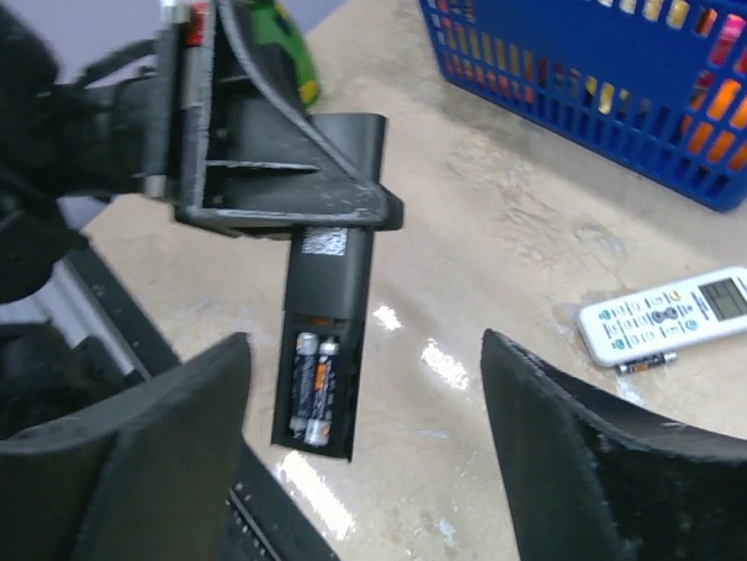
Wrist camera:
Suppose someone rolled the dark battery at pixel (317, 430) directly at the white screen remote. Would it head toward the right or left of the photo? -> right
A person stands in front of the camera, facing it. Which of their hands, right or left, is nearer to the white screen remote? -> left
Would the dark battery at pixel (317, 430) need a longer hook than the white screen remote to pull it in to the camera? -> no
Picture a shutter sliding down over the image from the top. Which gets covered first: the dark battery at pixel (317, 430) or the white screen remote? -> the white screen remote
